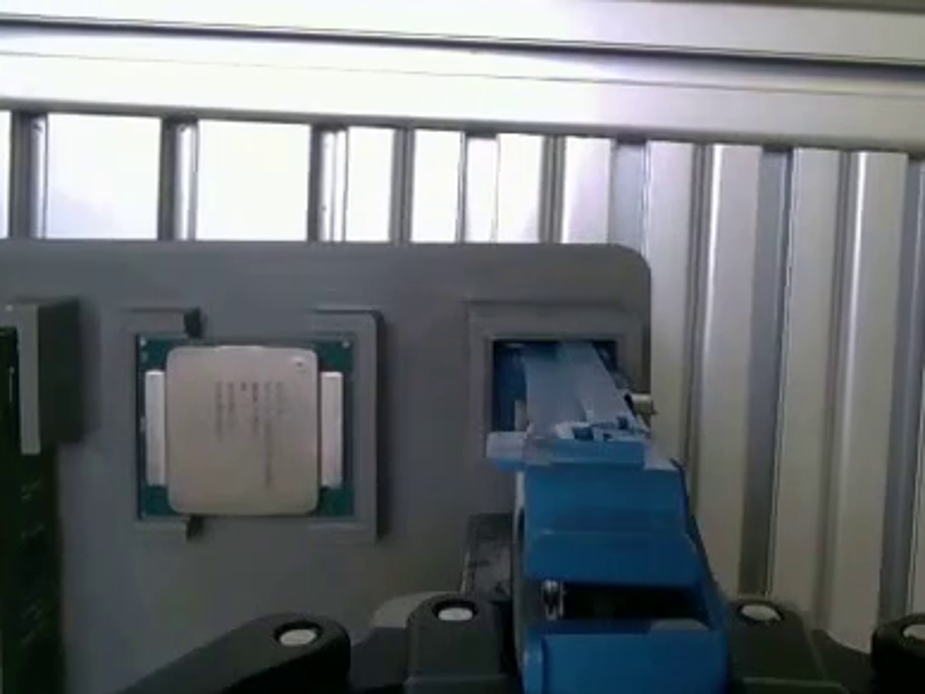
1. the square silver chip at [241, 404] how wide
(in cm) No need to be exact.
approximately 4 cm
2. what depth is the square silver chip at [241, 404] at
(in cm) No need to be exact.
approximately 23 cm
